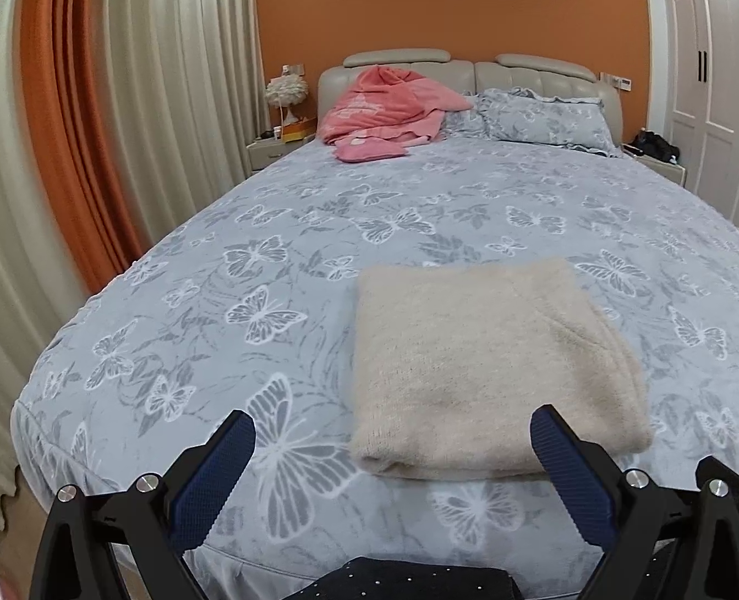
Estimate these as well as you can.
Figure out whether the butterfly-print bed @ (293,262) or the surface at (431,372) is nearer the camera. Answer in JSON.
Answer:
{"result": "surface at (431,372)"}
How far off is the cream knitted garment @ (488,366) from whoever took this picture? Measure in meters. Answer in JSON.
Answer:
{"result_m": 0.235}
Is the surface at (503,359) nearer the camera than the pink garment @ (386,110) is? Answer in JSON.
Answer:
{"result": true}
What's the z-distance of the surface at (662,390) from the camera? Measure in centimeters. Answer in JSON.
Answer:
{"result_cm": 24.4}
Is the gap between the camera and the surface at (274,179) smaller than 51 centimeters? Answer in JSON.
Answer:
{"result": false}
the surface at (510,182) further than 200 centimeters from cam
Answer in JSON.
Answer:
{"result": false}
